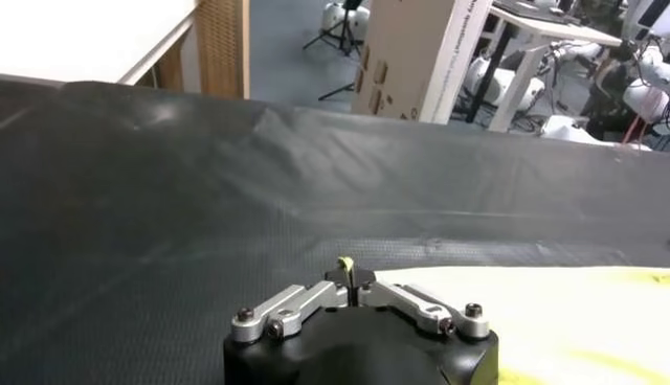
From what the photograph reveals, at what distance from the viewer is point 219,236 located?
23.7 cm

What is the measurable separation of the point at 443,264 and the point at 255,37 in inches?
127.17

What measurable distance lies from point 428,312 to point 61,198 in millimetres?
254

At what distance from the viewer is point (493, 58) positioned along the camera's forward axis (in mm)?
2087

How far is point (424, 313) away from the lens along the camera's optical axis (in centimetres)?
15.7

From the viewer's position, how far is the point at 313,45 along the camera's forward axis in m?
3.11

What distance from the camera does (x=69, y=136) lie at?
291mm

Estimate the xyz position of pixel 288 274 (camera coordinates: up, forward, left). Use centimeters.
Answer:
(-5.2, 22.3, 3.1)

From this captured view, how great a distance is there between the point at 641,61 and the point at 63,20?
178.4cm

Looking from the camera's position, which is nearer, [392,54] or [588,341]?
[588,341]

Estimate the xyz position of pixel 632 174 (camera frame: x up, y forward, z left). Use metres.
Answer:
(0.024, 0.412, -0.360)

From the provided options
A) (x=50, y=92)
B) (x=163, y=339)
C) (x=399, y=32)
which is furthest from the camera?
(x=399, y=32)

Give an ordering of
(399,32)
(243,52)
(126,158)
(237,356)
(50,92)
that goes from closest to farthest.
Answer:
(237,356) → (126,158) → (50,92) → (243,52) → (399,32)

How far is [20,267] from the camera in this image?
0.20 metres

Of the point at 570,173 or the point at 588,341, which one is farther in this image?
the point at 570,173

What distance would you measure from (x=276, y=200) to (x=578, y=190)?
1.035ft

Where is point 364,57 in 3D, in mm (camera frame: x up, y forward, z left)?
(613, 1542, -131)

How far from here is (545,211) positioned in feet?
1.05

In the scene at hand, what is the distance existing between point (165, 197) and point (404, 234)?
7.22 inches

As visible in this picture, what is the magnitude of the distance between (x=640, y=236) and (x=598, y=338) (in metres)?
0.16

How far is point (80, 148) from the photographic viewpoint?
0.28 meters

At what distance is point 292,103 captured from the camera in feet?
7.18

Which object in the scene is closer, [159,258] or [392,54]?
[159,258]
